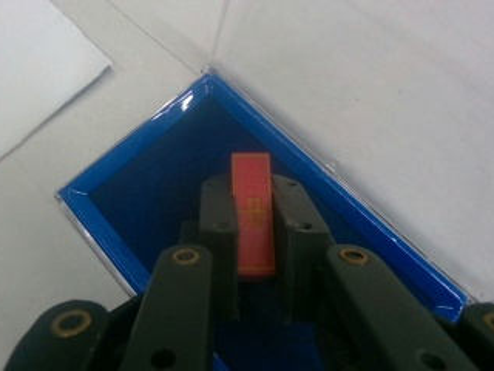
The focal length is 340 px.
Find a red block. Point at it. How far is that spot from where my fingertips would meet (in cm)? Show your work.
Where the fingertips would meet: pixel (245, 204), depth ≈ 11.2 cm
Red block: pixel (252, 169), depth ≈ 9.7 cm
Forward = object depth − fingertip depth = 9.7 − 11.2 = -1.5 cm
Right of the fingertips ≈ 0.1 cm
Down from the fingertips ≈ -1.1 cm
Straight-line distance = √(forward² + right² + down²) = √((-1.5)² + 0.1² + (-1.1)²) = 1.9 cm
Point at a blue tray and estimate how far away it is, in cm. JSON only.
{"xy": [128, 198], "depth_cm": 13.1}
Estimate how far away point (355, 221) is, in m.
0.122
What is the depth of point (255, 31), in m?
0.175
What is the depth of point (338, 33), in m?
0.171
